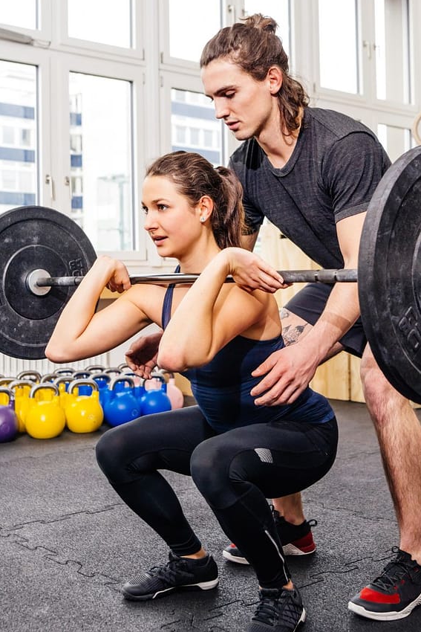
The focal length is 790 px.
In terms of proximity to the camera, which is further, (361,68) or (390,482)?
(361,68)

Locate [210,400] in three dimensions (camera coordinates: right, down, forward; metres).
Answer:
(0.00, 0.17, 1.64)

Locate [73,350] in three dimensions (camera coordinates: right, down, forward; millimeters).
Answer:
(-290, 73, 1678)

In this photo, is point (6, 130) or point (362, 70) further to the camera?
point (362, 70)

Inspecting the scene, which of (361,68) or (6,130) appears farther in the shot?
(361,68)

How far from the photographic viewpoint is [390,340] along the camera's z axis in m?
1.21

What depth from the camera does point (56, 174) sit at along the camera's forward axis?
4.62 m

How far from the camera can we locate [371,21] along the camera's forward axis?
6060mm

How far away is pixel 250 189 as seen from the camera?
195cm

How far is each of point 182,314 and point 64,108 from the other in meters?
3.50

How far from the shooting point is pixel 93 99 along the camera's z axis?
191 inches

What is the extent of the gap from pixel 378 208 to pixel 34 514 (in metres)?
1.64

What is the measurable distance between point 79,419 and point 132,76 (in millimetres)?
2320

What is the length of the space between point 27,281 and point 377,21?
5.10 m

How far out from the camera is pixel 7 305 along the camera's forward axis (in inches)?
82.3

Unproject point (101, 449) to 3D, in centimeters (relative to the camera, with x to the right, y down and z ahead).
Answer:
(-23, 28, 168)

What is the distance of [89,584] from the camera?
1.83 meters

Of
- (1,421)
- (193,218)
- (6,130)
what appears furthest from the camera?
(6,130)

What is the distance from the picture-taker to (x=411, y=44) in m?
6.44

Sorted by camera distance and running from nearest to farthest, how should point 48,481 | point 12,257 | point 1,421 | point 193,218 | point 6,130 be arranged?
1. point 193,218
2. point 12,257
3. point 48,481
4. point 1,421
5. point 6,130

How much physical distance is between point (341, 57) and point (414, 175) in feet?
16.7

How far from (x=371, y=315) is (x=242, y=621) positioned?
0.77m

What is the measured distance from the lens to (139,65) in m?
4.94
